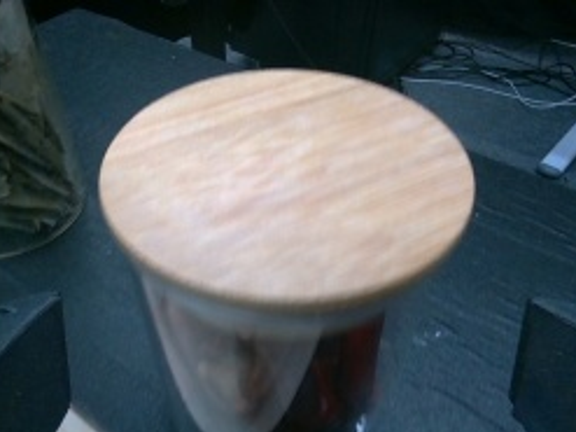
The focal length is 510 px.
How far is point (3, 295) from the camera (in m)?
0.19
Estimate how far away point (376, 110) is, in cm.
10.3
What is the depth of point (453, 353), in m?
0.17
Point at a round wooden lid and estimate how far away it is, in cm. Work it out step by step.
Position in the image: (288, 180)
Opposite edges: (101, 191), (472, 191)
Apparent size = 472 - 101 = 371 px
True size ≈ 6.4 cm
Distance from the camera = focal length × true size / apparent size = 510 × 6.4 / 371 = 8.8 cm
